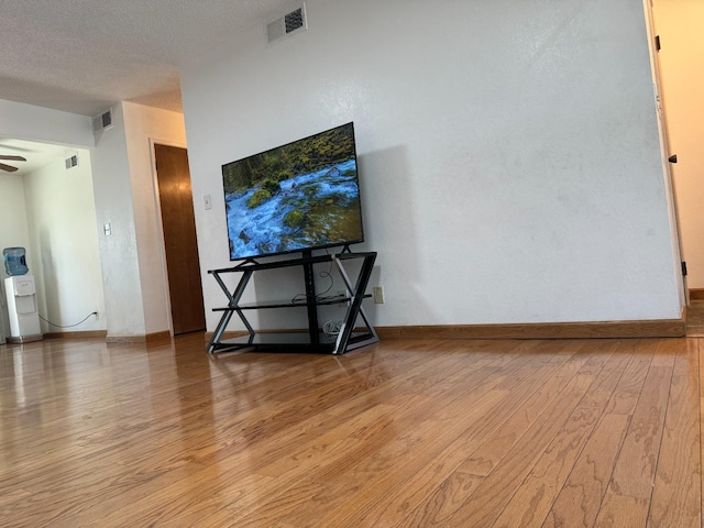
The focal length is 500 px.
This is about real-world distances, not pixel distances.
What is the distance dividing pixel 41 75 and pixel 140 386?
3138 millimetres

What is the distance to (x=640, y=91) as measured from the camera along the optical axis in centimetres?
223

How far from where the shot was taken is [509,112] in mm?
2566

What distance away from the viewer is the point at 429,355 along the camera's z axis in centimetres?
237

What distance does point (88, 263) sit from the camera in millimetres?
6363

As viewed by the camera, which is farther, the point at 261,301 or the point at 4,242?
the point at 4,242

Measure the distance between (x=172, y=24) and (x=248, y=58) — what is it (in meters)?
0.55

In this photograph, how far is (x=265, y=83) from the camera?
3588 millimetres

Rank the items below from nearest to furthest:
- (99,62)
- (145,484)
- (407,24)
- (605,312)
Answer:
(145,484)
(605,312)
(407,24)
(99,62)

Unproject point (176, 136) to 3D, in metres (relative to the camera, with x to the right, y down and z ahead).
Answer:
(-1.87, -1.36, 5.30)

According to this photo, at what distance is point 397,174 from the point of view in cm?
297

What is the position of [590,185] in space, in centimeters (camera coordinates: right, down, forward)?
(113, -37, 236)

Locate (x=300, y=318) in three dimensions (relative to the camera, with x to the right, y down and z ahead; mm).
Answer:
(-369, 393, 3580)

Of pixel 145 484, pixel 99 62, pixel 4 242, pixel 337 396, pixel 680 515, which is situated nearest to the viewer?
pixel 680 515

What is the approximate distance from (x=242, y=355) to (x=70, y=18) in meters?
2.50

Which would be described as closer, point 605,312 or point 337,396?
point 337,396

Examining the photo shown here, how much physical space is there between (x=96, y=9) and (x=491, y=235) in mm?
2876

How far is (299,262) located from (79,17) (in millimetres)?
2238

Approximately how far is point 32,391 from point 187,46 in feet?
8.79

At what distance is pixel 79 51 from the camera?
3754 mm

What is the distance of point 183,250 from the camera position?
523cm

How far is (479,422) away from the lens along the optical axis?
1328mm

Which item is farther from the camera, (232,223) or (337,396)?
(232,223)
